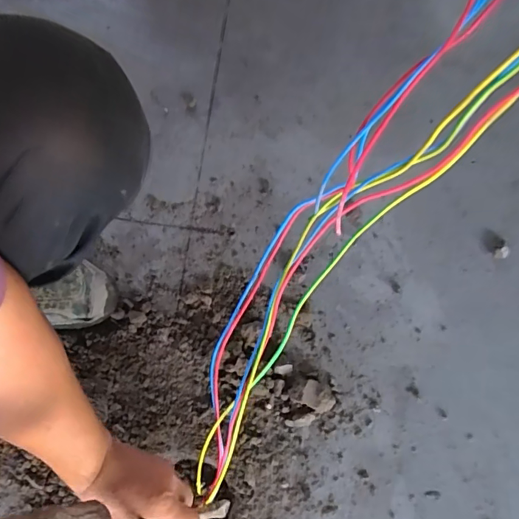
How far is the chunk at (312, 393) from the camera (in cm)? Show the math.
Endpoints: (289, 396), (335, 396)
Actual span ≈ 6.1 cm
Span in pixels = 335 - 289 = 46 px
Focal length ≈ 460 px
Depth = focal length × actual span / span in pixels = 460 × 6.1 / 46 = 61.0 cm
